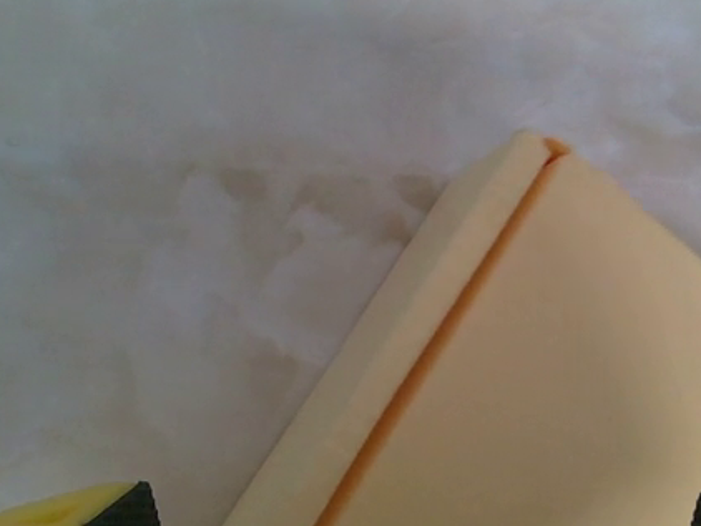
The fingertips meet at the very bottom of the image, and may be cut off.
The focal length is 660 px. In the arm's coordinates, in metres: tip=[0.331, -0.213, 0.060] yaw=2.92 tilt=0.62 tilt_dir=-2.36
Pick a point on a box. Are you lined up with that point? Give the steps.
Box: pixel (598, 427)
Going straight down, the gripper lands at: (407, 506)
Gap right in the picture ≈ 0.033 m
Gap up in the picture ≈ 0.011 m
Picture right, in the arm's axes = (cos(yaw), sin(yaw)) = (cos(2.92), sin(2.92)) = (-0.976, 0.220)
Picture up, in the arm's axes = (-sin(yaw), cos(yaw)) = (-0.220, -0.976)
Move = gap right · picture right + gap up · picture up = 0.033 · (-0.976, 0.220) + 0.011 · (-0.220, -0.976) = (-0.035, -0.003) m
Target = tip + move = (0.331, -0.213) + (-0.035, -0.003) = (0.296, -0.216) m
Distance to move = √((-0.035)² + (-0.003)²) = 0.035 m
Lined up (within 0.02 m)? 0.035 ≥ 0.02, so no
